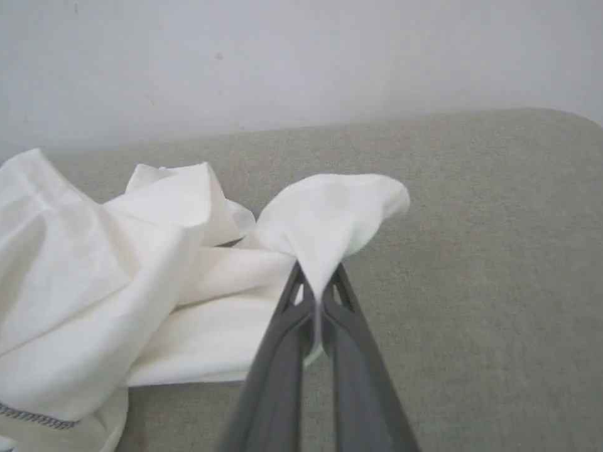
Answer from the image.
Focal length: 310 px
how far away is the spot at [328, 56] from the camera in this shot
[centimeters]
39.8 centimeters, roughly.
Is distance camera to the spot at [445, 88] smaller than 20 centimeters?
nope
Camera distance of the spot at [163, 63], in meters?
Its depth is about 0.414 meters.
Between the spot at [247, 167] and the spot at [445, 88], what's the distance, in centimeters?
Roughly 30.9 centimeters in a straight line.
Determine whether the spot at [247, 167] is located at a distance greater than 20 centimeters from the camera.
yep
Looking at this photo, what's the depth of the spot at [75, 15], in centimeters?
About 36.9 centimeters.
